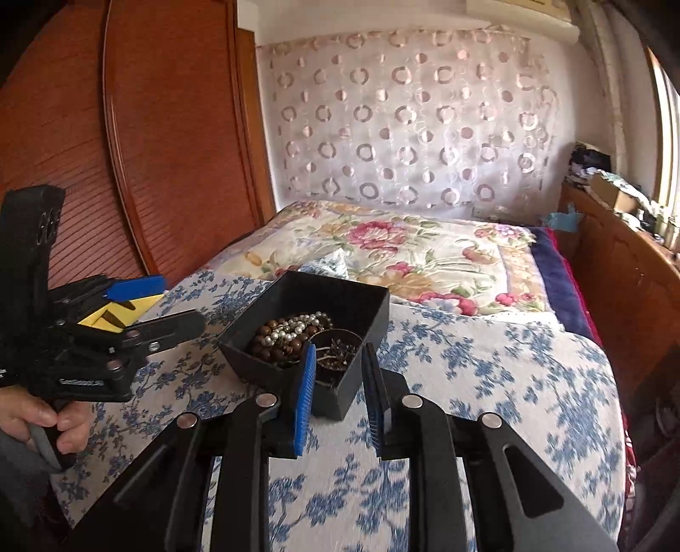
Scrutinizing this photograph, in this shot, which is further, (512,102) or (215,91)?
(512,102)

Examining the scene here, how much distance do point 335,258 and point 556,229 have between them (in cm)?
142.1

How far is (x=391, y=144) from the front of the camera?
1748mm

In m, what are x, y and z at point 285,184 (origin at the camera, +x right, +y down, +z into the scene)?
(-0.485, -0.929, 2.240)

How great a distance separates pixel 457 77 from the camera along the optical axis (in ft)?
4.126

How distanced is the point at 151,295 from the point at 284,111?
2.247 m

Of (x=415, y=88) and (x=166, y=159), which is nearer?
(x=166, y=159)

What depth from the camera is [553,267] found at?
2.693 ft

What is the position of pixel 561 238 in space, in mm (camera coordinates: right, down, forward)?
(1385, -299, 1165)

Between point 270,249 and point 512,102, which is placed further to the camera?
point 512,102

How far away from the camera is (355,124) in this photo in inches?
68.68

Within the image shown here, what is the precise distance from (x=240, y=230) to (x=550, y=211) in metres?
2.201

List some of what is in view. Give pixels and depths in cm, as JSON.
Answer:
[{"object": "rose-patterned quilt", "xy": [404, 251], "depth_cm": 102.3}, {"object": "box", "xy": [340, 399], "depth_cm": 18.4}, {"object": "wooden panel", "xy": [169, 126], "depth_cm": 72.7}]

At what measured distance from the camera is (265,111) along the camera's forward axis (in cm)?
186.8

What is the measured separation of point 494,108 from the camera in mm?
1282

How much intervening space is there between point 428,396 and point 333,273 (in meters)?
0.553

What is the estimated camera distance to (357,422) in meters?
0.204

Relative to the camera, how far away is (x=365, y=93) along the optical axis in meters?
1.571
